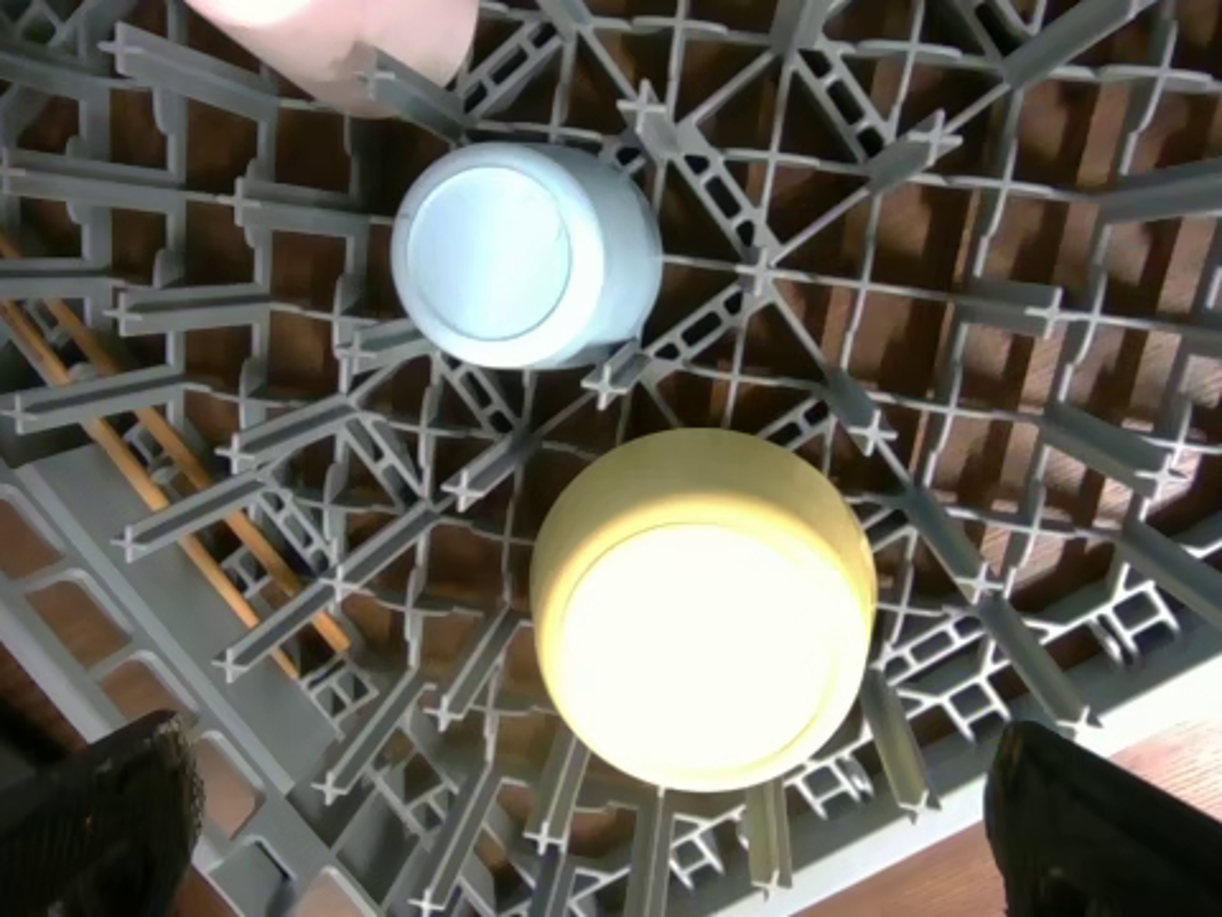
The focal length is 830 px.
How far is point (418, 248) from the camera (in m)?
0.216
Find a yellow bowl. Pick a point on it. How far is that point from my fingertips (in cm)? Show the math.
Where the fingertips would meet: pixel (586, 759), depth: about 9.5 cm
Yellow bowl: pixel (706, 584), depth: about 23.9 cm
Ahead = object depth - fingertip depth = 23.9 - 9.5 = 14.4 cm
Right of the fingertips: about 3.4 cm
Down from the fingertips: about 0.2 cm
Distance = sqrt(ahead^2 + right^2 + down^2) = sqrt(14.4^2 + 3.4^2 + 0.2^2) = 14.8 cm
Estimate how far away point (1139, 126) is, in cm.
25.9
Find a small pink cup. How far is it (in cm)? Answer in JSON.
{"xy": [316, 36], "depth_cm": 22.4}
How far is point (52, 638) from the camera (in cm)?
28.4
